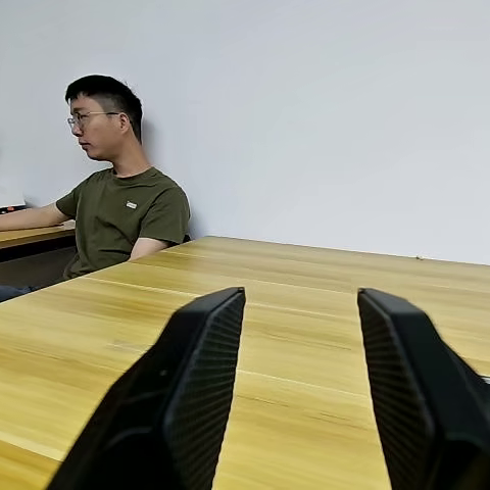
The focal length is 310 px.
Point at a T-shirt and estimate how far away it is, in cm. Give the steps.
Pixel: (116, 211)
Edge pixels: (76, 228), (183, 193)
Size in the image = sqrt((183 - 76)^2 + (228 - 193)^2) = 113 px
Physical size: about 32.9 cm
Depth = focal length * physical size / size in the image = 310 * 32.9 / 113 = 90.3 cm
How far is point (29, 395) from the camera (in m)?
0.298
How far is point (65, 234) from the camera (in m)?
0.960
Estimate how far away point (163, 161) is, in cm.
97.8
